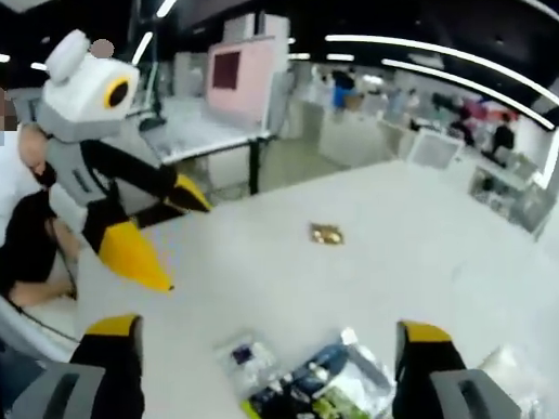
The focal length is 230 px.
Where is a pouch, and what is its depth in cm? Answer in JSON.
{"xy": [325, 405], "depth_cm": 17.2}
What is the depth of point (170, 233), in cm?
40.9
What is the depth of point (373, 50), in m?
3.001
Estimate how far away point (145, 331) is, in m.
0.238
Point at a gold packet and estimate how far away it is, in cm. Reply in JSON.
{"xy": [327, 233], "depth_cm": 42.8}
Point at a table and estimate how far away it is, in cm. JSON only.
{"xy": [423, 259], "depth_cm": 36.7}
